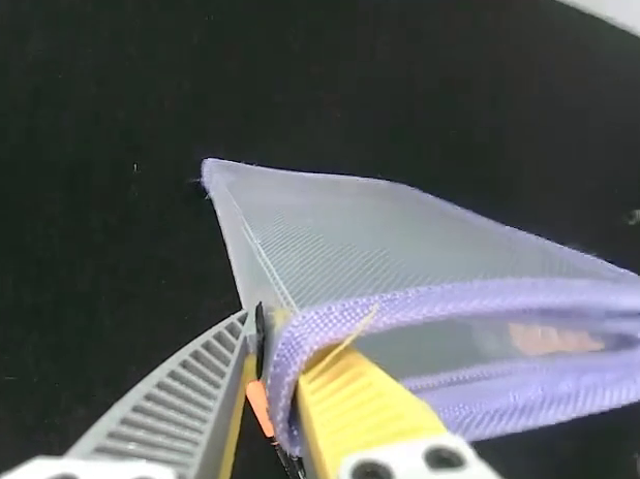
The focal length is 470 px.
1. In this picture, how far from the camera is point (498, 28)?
around 37.6 cm
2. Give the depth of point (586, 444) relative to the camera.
around 36.5 cm
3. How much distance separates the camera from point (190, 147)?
around 29.4 cm
